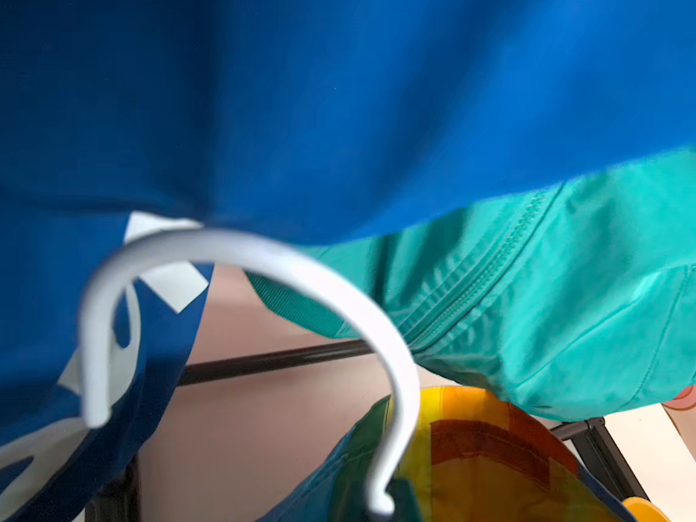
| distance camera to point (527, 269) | 0.199 meters. |
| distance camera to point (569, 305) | 0.202 meters. |
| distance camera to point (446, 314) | 0.225 meters. |
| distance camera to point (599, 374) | 0.219 meters. |
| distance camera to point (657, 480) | 0.550 meters. |
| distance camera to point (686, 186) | 0.171 meters. |
